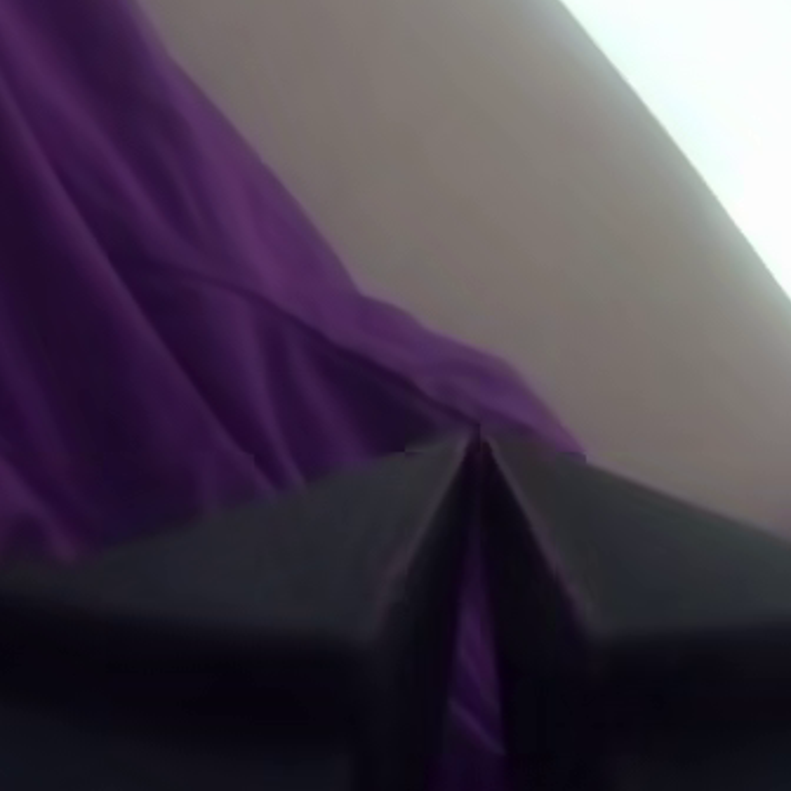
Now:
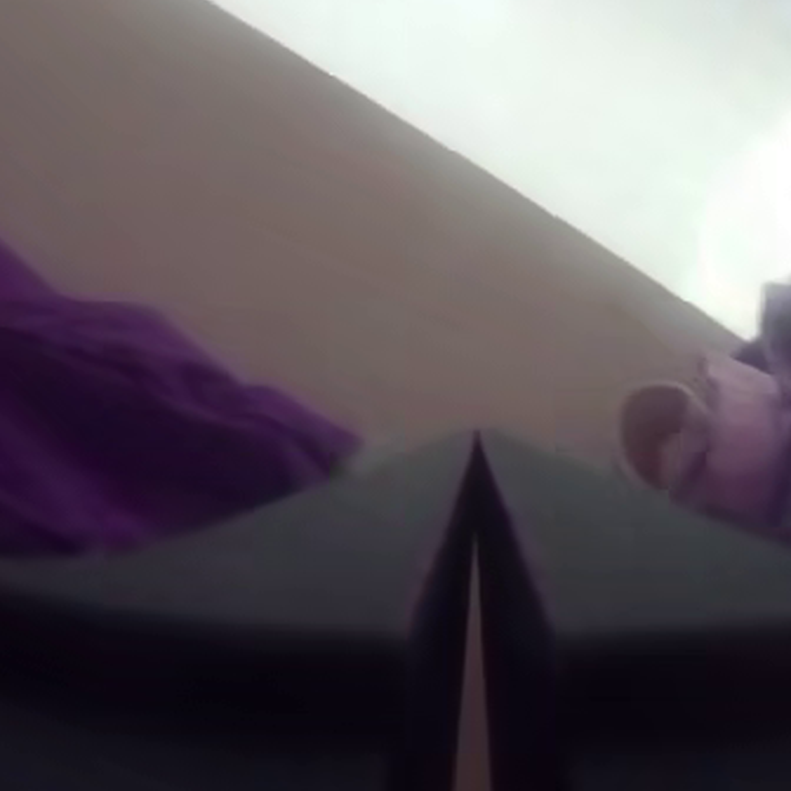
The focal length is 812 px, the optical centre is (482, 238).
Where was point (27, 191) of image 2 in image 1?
[247, 74]
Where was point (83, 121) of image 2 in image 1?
[323, 0]
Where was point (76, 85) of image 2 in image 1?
out of view
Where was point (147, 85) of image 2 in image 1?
out of view
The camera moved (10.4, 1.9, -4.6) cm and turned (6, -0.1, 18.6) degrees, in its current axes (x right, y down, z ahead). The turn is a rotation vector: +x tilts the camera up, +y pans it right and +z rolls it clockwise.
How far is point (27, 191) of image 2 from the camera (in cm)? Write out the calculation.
Same point in image 1: (247, 74)
Lens distortion: too large to triangulate
Depth by eye ≈ 29.5 cm
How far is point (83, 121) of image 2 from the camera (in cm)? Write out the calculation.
Same point in image 1: (323, 0)
Lens distortion: too large to triangulate
Depth by eye ≈ 33.3 cm
